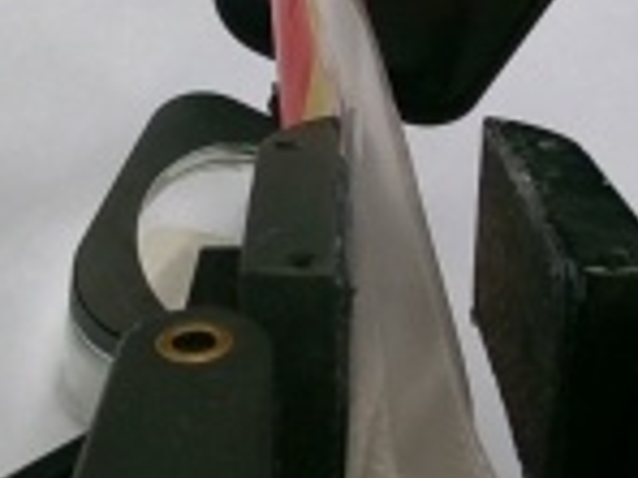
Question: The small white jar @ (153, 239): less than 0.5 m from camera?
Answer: Yes

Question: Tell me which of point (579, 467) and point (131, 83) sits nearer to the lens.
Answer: Point (579, 467)

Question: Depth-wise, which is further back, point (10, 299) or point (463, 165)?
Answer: Point (463, 165)

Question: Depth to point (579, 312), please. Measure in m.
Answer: Approx. 0.081 m

